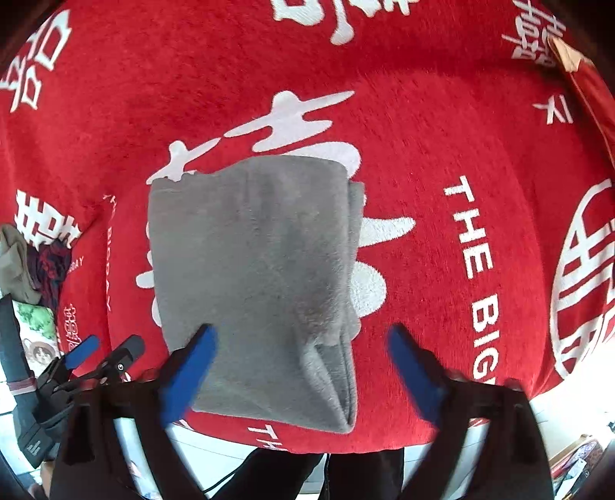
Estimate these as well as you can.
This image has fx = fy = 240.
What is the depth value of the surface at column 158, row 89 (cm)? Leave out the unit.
20.4
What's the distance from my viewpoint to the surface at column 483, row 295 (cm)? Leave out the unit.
18.8
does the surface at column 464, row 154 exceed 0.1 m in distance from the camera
yep
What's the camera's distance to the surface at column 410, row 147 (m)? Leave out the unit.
0.223
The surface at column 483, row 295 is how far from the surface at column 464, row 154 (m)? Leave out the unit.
0.159
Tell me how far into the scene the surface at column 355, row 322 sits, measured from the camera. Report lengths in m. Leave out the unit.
0.222
